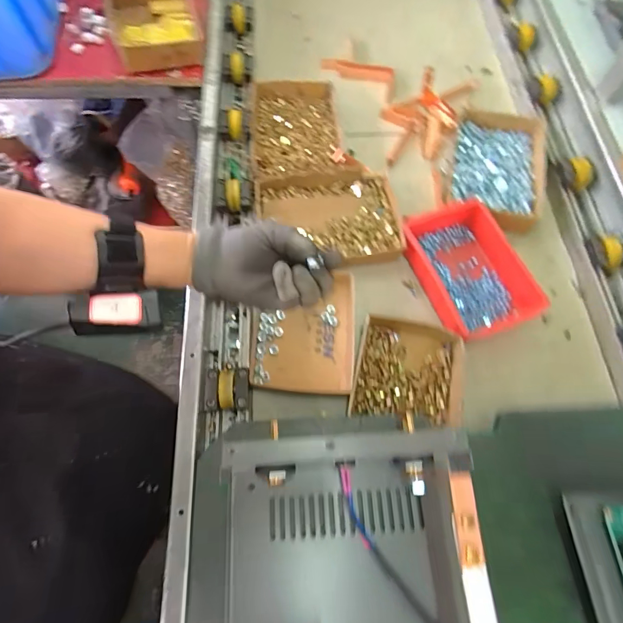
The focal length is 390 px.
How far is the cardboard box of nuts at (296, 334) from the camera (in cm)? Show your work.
Edges: (339, 272), (339, 395)
Physical size ~ 17.6 cm
Apparent size = 395 - 272 = 123 px
Depth = focal length * physical size / apparent size = 390 * 17.6 / 123 = 55.8 cm
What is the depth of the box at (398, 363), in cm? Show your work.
Edges: (355, 366), (463, 382)
Physical size ~ 14.6 cm
Apparent size = sqrt((463 - 355)**2 + (382 - 366)**2) = 109 px
Depth = focal length * physical size / apparent size = 390 * 14.6 / 109 = 52.2 cm
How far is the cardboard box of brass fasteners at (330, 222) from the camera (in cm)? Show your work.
Edges: (256, 211), (393, 199)
Physical size ~ 21.7 cm
Apparent size = sqrt((393 - 256)**2 + (211 - 199)**2) = 138 px
Depth = focal length * physical size / apparent size = 390 * 21.7 / 138 = 61.3 cm
